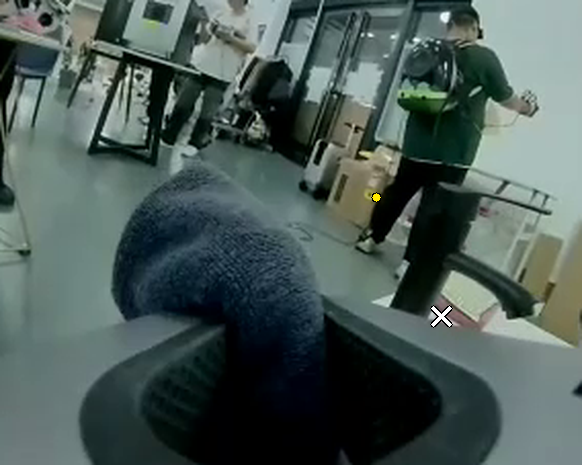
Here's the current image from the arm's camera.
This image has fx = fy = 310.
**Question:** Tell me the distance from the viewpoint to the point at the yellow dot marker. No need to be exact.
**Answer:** 2.4 meters.

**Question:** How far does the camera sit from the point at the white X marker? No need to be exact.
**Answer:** 0.4 meters.

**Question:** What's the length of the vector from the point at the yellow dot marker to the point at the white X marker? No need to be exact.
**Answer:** 2.1 meters.

